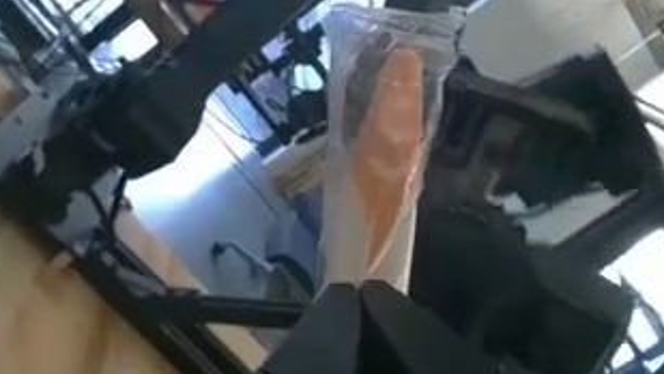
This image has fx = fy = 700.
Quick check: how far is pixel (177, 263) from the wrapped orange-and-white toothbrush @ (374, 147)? roughly 70.1 cm
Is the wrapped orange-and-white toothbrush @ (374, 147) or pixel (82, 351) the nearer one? the wrapped orange-and-white toothbrush @ (374, 147)
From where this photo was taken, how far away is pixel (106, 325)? roughly 59.5 cm
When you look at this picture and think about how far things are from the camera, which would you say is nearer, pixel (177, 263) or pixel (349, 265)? pixel (349, 265)
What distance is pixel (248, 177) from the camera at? roughly 448.3 cm
